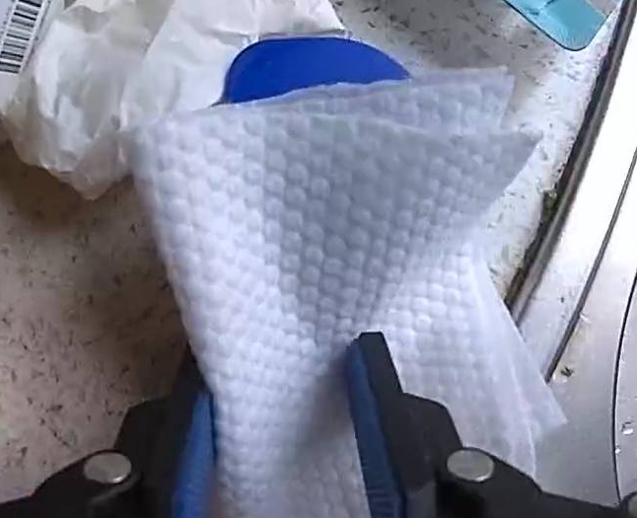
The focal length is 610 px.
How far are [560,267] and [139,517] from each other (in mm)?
103

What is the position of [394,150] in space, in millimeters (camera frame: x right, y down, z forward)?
(13, -18, 97)

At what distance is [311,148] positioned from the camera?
0.096 meters

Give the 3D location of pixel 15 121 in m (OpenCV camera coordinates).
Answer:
(-0.060, -0.026, 0.106)

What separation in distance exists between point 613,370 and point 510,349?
0.038m

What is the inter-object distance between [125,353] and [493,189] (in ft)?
0.268

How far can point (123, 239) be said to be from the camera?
4.97 inches

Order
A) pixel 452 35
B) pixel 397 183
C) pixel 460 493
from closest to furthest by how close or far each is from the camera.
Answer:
pixel 460 493, pixel 397 183, pixel 452 35

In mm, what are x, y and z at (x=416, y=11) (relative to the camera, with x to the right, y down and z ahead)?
(25, -61, 140)

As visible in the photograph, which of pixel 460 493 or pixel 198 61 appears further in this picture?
pixel 198 61

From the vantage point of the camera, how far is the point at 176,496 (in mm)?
76

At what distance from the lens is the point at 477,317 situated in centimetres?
12.0

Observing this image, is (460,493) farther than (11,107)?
No

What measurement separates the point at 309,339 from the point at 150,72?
0.058 m

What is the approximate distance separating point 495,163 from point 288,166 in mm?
38

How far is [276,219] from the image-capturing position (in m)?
0.099

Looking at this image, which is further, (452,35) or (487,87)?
(452,35)

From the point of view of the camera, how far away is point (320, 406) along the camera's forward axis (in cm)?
11.2

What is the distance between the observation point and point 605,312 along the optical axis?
138 millimetres

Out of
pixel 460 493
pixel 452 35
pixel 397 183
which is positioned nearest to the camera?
pixel 460 493

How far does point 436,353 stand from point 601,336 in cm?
5.1

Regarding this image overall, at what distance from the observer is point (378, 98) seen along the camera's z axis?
99 millimetres

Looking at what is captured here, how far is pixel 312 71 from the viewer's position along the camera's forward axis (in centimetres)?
11.3
